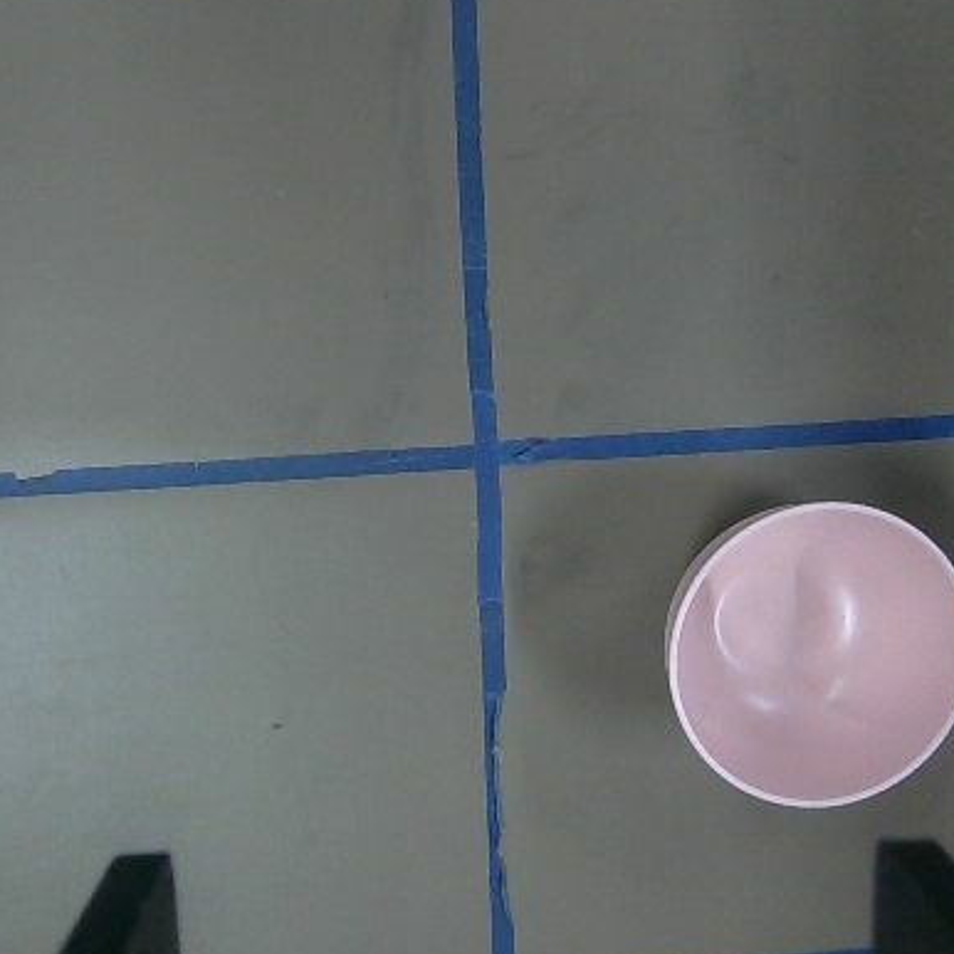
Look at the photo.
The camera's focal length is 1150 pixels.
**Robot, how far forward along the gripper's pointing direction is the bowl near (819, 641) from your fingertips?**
31.8 cm

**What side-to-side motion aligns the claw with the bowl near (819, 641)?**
Right by 14.7 cm

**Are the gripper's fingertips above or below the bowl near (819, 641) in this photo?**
Below

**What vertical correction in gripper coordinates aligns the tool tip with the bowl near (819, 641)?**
Down by 5.1 cm

